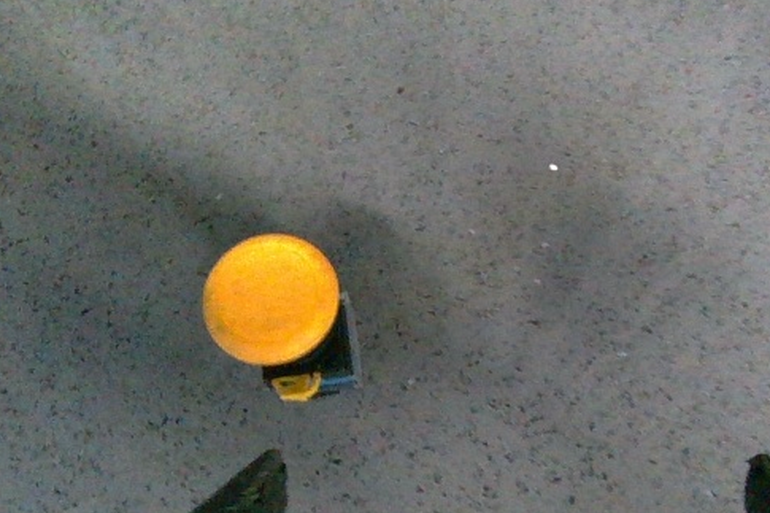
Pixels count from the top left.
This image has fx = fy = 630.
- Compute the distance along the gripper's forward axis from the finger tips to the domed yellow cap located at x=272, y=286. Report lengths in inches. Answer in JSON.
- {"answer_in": 2.8}
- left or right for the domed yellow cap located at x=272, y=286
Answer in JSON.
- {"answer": "left"}
